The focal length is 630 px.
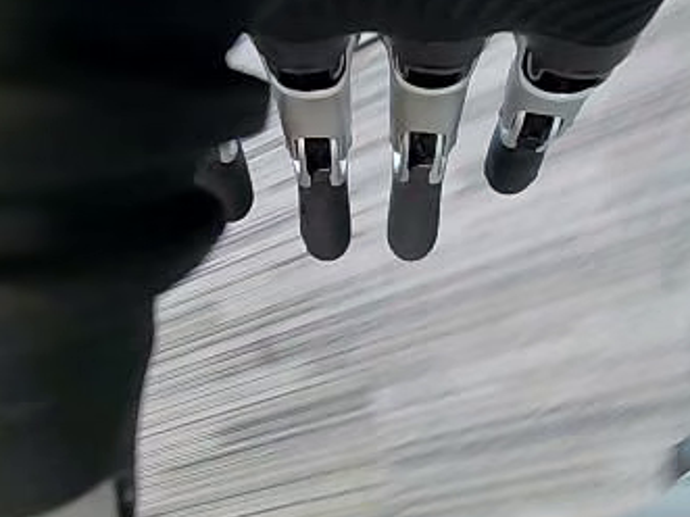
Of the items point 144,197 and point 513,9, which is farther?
point 513,9

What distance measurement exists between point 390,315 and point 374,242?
0.083 m

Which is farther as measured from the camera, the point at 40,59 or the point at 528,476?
the point at 528,476

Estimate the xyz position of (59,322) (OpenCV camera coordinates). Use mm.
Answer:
(-23, 5, 53)

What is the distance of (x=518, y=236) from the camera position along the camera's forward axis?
596mm

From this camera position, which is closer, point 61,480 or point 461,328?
point 61,480

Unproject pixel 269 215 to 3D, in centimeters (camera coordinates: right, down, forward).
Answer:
(-9.2, -5.2, 77.8)

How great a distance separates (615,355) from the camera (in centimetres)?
53.7

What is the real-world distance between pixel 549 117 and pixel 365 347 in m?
0.559

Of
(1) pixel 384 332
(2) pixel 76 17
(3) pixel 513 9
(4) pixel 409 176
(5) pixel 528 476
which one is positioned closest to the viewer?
(2) pixel 76 17

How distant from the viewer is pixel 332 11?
0.074 metres

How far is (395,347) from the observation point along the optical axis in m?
0.661

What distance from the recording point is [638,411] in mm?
523

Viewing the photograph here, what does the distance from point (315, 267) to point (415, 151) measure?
0.585 meters

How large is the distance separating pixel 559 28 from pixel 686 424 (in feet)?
1.701

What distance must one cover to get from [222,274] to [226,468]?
0.241 m

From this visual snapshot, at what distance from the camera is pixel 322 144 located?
0.144 meters

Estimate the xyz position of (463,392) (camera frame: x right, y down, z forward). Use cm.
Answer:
(11.7, 13.3, 61.2)

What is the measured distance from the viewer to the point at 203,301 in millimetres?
826

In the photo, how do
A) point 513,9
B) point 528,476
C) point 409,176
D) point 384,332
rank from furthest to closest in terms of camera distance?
point 384,332 > point 528,476 > point 409,176 > point 513,9

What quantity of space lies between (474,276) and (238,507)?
0.408 meters

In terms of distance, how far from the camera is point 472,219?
62.5 cm

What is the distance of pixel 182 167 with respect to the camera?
56 mm
